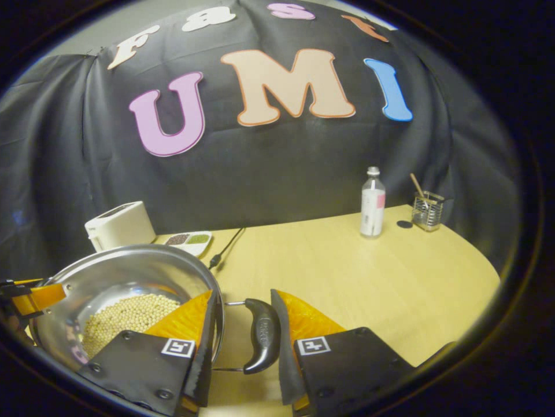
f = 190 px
- What's the distance from my viewpoint to the point at (309, 293)?
a) 0.447 m
b) 0.302 m
- b) 0.302 m
- Estimate how far from the lens the pot at pixel (125, 278) is.
a) 0.090 m
b) 0.184 m
c) 0.044 m
- b) 0.184 m
- Of the point at (311, 241) and the point at (306, 324), is the latter farther from the camera?
a) No
b) Yes
- a) No
- I'm trying to figure out how much farther back the point at (267, 180) is than the bottle at pixel (372, 202). Any idea?
a) 0.078 m
b) 0.131 m
c) 0.218 m
- b) 0.131 m
- Need the closer of the point at (277, 217) and the point at (289, 244) to the camera.
a) the point at (277, 217)
b) the point at (289, 244)
- b) the point at (289, 244)
- what depth is the point at (113, 209) at
a) 0.118 m
b) 0.442 m
c) 0.229 m
d) 0.855 m
- b) 0.442 m
